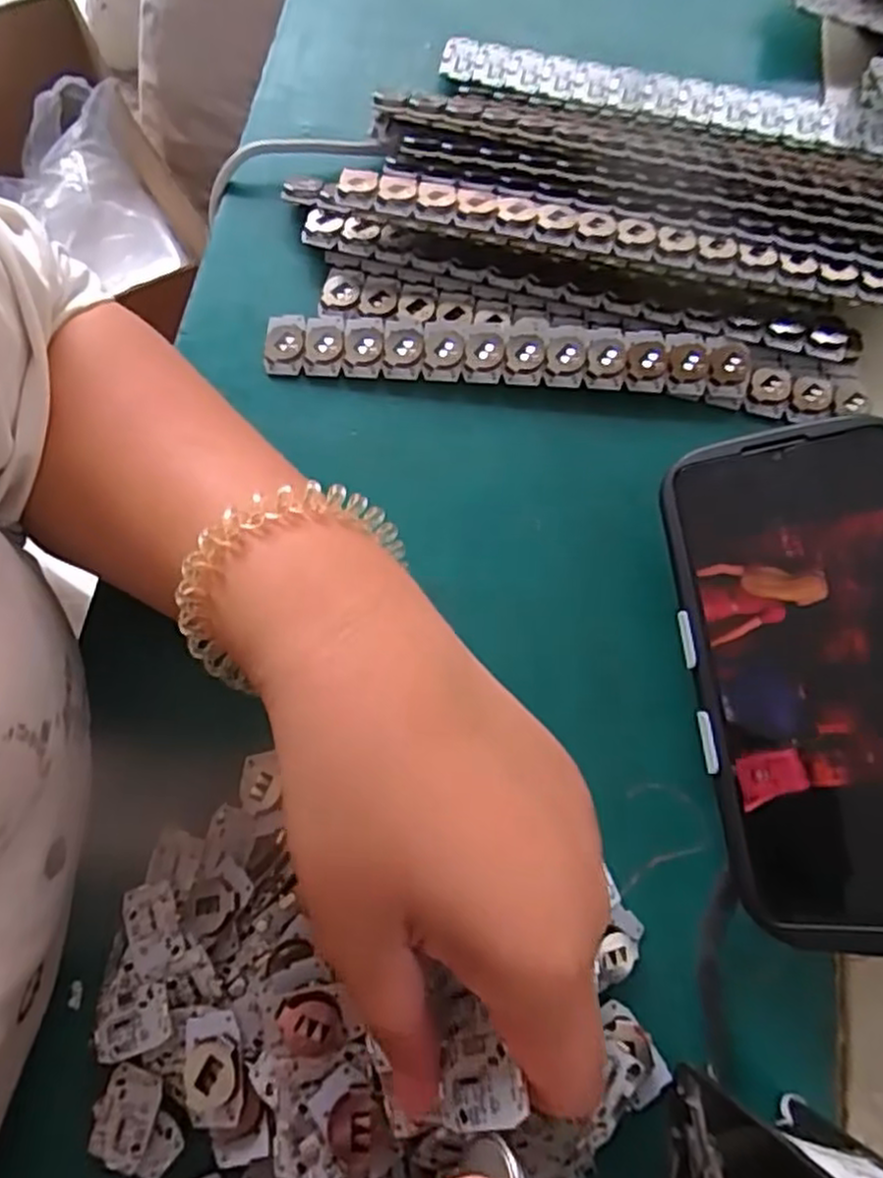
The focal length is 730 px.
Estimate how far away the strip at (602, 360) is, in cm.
33.4
